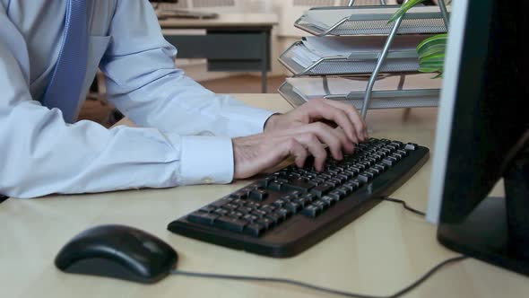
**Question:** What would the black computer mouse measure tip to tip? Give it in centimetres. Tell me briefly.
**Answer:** It's 11.6 centimetres long.

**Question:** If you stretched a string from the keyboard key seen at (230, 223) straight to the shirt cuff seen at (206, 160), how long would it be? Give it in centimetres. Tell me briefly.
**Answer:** The distance is about 19.2 centimetres.

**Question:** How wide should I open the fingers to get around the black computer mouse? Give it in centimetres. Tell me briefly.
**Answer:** About 5.1 centimetres.

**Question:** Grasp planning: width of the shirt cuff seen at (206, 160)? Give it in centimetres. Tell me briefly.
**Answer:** Somewhere near 6.5 centimetres.

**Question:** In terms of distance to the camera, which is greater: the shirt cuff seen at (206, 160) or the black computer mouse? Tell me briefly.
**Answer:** I'd go with the shirt cuff.

